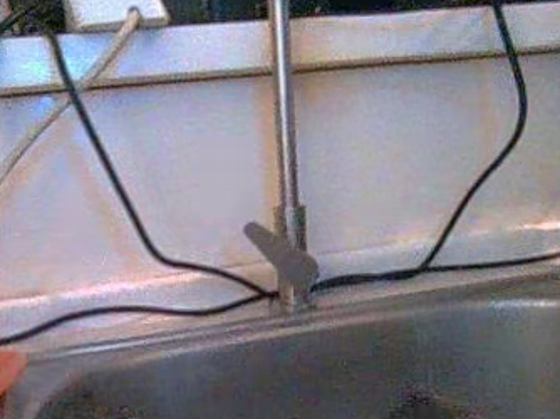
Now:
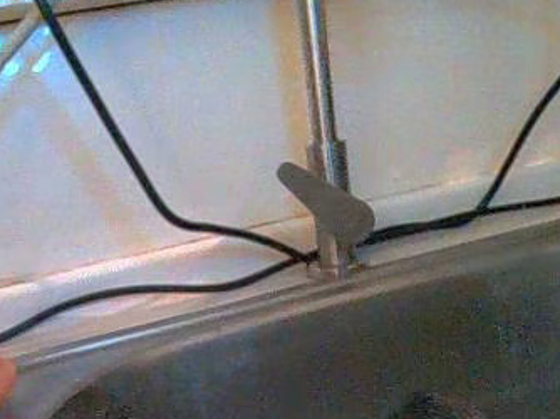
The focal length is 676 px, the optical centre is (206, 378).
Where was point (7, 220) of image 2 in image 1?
[32, 245]
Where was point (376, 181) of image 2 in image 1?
[333, 238]
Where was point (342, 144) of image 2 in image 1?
[303, 209]
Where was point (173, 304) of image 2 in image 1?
[158, 322]
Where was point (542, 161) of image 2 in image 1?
[477, 232]
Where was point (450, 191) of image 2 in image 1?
[396, 250]
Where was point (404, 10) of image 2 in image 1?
[367, 104]
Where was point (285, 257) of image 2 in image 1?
[253, 293]
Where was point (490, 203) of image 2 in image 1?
[431, 263]
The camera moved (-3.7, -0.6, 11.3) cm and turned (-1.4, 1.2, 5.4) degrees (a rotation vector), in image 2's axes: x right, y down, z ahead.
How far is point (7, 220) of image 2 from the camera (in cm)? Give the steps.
Match in image 1: (32, 245)
Lens distortion: small
With the camera's turn undone = (32, 245) rotated by (1.4, -1.2, -5.4) degrees = (3, 245)
Parallax in y = 245 - 220 = 25 px
Pixels from centre = 245 - 378 = -133 px
Depth = (focal length · move down - pixels from centre · move ahead) / parallax = (676 · (-0.6) - (-133) · 11.3) / 25 = (-405.6 - (-1502.9)) / 25 = 1097.3 / 25 = 43.9 cm
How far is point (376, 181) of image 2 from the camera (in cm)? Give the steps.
Match in image 1: (333, 238)
Lens distortion: small
With the camera's turn undone = (333, 238) rotated by (1.4, -1.2, -5.4) degrees = (305, 211)
Parallax in x = 305 - 376 = -71 px
Pixels from centre = 305 - 206 = 99 px
Depth = (focal length · move right - pixels from centre · move ahead) / parallax = (676 · (-3.7) - 99 · 11.3) / (-71) = (-2501.2 - 1118.7) / (-71) = -3619.9 / (-71) = 51.0 cm
